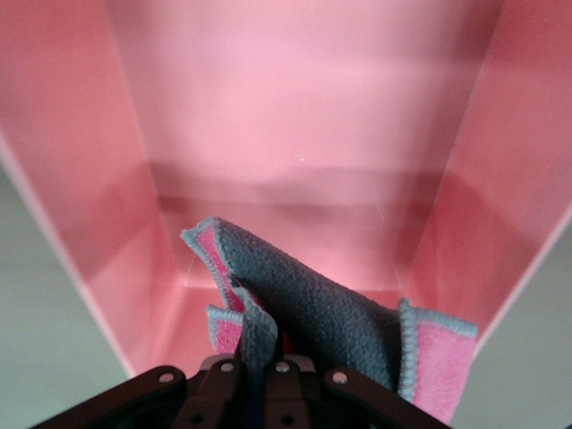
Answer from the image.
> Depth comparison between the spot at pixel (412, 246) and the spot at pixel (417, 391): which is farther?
the spot at pixel (412, 246)
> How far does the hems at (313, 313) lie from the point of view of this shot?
13.4 centimetres
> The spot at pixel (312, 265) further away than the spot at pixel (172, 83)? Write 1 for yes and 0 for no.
1
